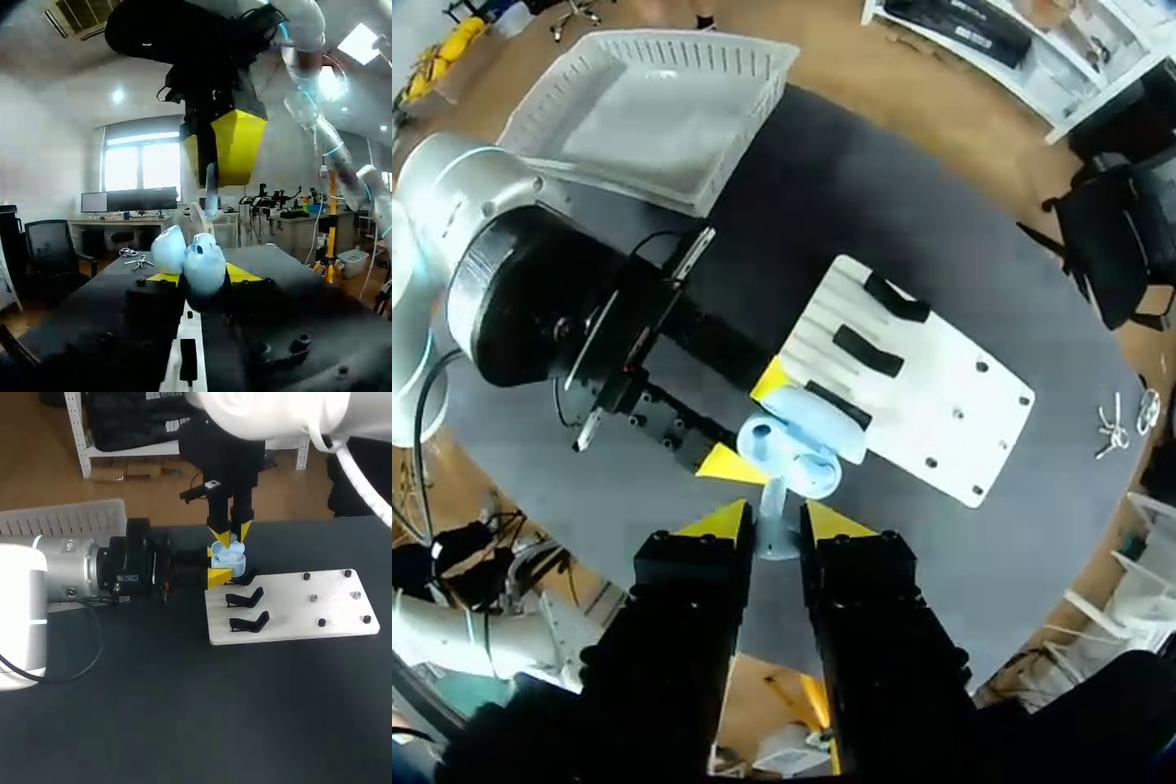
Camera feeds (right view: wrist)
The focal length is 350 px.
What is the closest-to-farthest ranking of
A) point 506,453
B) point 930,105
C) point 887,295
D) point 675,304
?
point 675,304
point 887,295
point 506,453
point 930,105

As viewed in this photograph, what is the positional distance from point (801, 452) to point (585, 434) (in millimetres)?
112

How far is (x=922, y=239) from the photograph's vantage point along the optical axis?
1.112 ft

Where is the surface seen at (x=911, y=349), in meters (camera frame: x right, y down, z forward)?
(0.131, -0.044, 0.339)

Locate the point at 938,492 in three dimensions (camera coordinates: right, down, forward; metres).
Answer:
(0.178, 0.118, 0.362)

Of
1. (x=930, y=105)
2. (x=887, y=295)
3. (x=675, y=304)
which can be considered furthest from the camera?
(x=930, y=105)

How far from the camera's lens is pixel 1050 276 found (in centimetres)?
34.5

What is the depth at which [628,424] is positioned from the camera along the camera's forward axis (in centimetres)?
34.6

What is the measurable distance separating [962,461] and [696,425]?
318mm

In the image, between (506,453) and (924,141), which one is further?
(924,141)

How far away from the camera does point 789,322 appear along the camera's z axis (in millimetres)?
343

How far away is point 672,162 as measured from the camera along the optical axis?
32.2 centimetres

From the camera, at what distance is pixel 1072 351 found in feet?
1.161

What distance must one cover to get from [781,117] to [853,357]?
308 mm

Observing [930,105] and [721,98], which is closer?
[721,98]

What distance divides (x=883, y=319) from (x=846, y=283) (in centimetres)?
5.1

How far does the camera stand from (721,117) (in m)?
0.317

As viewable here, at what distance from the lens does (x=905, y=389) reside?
34.3 cm

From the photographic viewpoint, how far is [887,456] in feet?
1.145

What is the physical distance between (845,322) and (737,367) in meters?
0.211

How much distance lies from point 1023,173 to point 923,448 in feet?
5.121

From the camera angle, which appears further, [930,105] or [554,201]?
[930,105]

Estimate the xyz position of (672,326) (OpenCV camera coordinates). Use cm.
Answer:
(-5.1, -3.0, 14.9)
